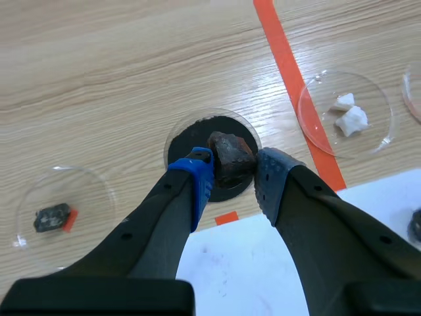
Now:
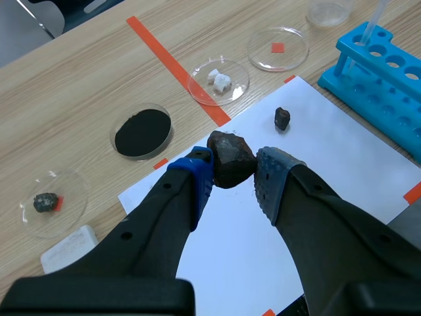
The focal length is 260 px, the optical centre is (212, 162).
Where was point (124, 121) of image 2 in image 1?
[189, 123]
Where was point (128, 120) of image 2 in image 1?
[195, 123]
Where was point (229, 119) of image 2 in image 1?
[344, 186]
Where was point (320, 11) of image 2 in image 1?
out of view
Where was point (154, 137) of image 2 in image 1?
hidden
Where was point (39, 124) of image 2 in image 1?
[65, 74]
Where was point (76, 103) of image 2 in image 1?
[125, 60]
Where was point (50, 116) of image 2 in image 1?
[83, 67]
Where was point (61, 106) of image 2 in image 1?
[102, 55]
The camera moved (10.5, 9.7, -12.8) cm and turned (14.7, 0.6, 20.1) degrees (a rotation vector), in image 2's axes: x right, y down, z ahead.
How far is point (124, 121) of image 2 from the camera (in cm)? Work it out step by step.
Match in image 1: (189, 123)
Lens distortion: small
Corrected for the turn = (189, 123) rotated by (-14.7, -0.6, -20.1) degrees = (186, 200)
Parallax in y = 200 - 121 = 79 px
Pixels from centre = 200 - 162 = 38 px
Depth = (focal length × move down - pixels from centre × move ahead) / parallax = (260 × 9.7 - 38 × (-12.8)) / 79 = (2522 - (-486.4)) / 79 = 3008.4 / 79 = 38.1 cm
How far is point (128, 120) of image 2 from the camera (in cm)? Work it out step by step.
Match in image 1: (195, 123)
Lens distortion: small
Corrected for the turn = (195, 123) rotated by (-14.7, -0.6, -20.1) degrees = (192, 197)
Parallax in y = 197 - 120 = 77 px
Pixels from centre = 197 - 162 = 35 px
Depth = (focal length × move down - pixels from centre × move ahead) / parallax = (260 × 9.7 - 35 × (-12.8)) / 77 = (2522 - (-448)) / 77 = 2970 / 77 = 38.6 cm
